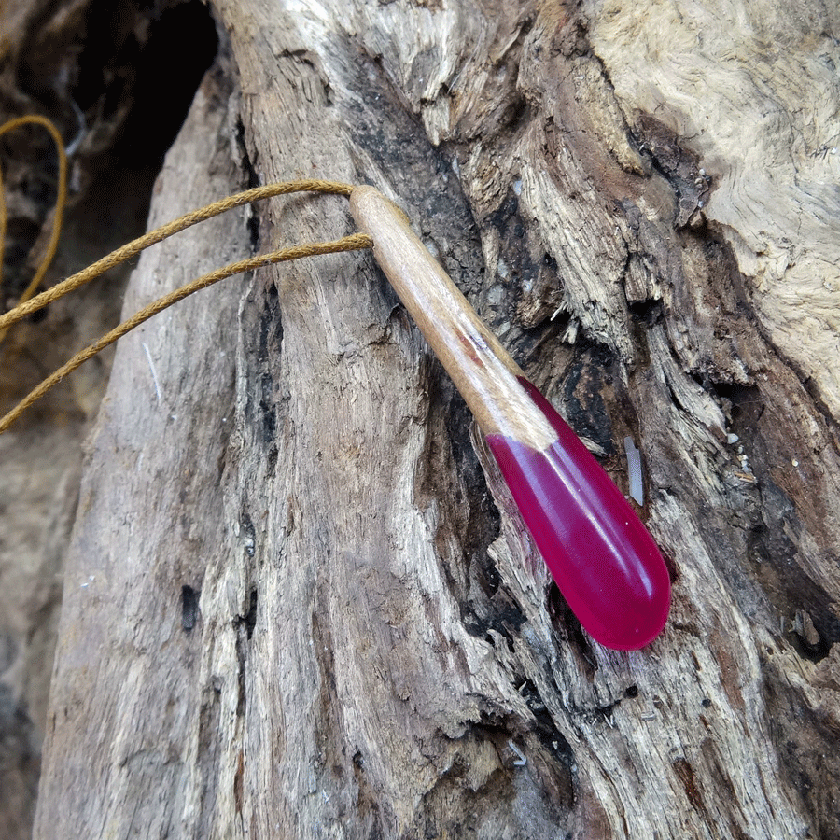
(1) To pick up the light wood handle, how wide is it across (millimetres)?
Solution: 6 millimetres
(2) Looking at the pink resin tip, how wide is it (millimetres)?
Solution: 10 millimetres
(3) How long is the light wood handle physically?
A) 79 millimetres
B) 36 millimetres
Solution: B
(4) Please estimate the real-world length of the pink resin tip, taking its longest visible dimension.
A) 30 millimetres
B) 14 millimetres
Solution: A
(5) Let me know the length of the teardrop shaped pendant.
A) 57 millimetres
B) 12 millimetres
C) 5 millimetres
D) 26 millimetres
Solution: A
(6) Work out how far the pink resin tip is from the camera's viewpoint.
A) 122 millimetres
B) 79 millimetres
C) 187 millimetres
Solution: B
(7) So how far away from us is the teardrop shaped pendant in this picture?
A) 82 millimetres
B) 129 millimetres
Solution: A
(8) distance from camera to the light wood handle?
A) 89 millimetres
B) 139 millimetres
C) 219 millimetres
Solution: A
